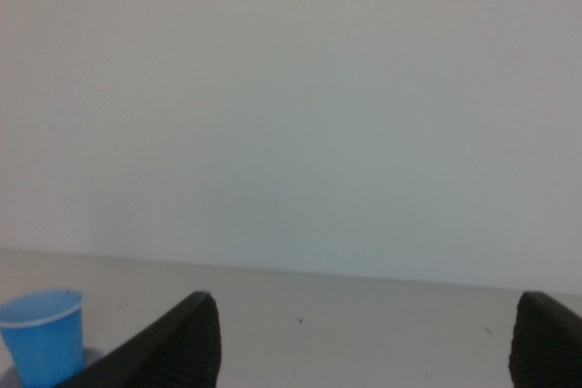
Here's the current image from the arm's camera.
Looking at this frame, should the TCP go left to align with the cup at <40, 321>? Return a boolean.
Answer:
True
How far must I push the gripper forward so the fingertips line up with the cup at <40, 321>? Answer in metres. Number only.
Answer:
0.237
